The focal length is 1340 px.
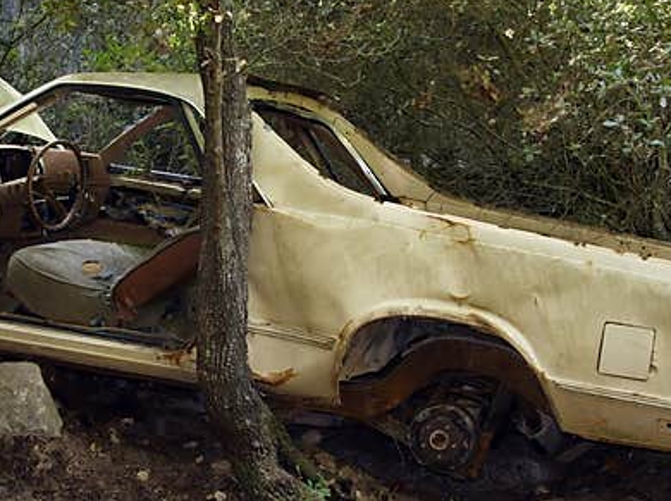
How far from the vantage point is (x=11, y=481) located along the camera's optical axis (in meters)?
6.17

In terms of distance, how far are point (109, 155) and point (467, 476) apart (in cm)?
243

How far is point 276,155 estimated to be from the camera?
6.20 metres

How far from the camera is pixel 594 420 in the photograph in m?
5.73

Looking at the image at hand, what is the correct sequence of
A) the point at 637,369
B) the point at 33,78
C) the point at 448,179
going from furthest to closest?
the point at 33,78 > the point at 448,179 > the point at 637,369

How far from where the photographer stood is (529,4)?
7.03 m

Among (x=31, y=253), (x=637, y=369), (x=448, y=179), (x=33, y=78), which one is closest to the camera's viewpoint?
(x=637, y=369)

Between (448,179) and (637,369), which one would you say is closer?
(637,369)

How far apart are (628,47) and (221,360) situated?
8.29ft

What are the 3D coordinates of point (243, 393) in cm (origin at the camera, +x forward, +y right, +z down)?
(592, -41, 63)

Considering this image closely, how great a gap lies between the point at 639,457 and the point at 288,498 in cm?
177

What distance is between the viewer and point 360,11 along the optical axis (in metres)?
7.27

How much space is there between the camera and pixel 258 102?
660cm

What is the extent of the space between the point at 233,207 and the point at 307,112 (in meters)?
1.07

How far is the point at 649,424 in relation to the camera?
18.7 feet

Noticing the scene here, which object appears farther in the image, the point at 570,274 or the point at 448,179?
the point at 448,179

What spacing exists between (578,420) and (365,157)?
1.81 meters

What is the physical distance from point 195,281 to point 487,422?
1543 mm

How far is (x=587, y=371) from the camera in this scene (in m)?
5.69

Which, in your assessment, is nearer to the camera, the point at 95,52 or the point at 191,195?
the point at 191,195

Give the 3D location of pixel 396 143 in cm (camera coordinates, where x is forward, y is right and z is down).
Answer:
(813, 36, -63)

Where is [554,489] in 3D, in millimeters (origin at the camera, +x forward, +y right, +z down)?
(6462, 1031, 1134)

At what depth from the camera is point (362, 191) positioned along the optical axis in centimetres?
664
